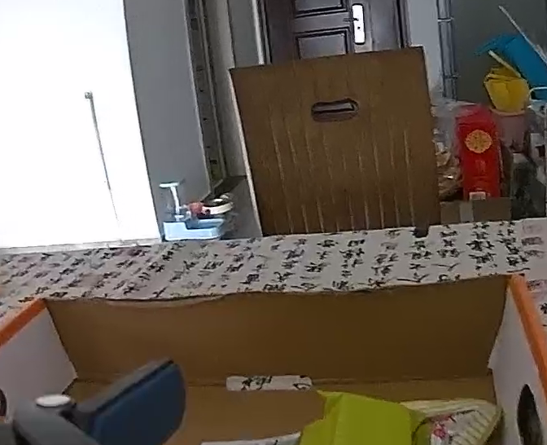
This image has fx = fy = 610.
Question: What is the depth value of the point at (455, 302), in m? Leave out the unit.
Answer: 0.348

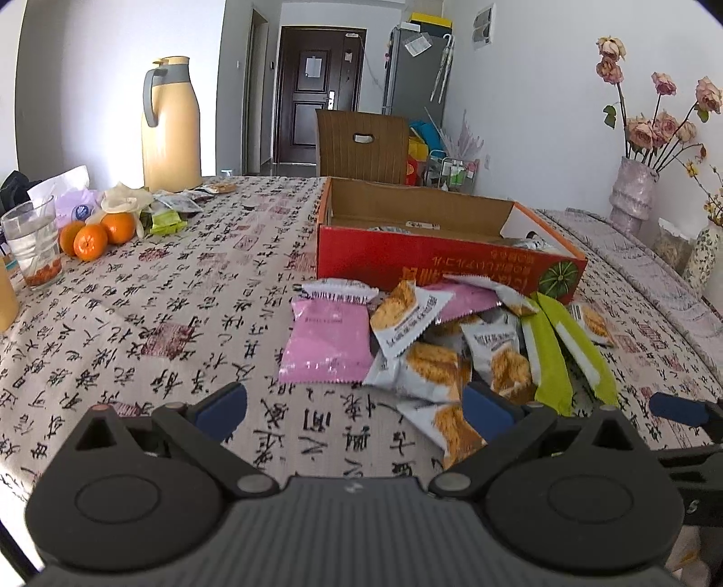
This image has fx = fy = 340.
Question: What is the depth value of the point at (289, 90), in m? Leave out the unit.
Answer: 4.039

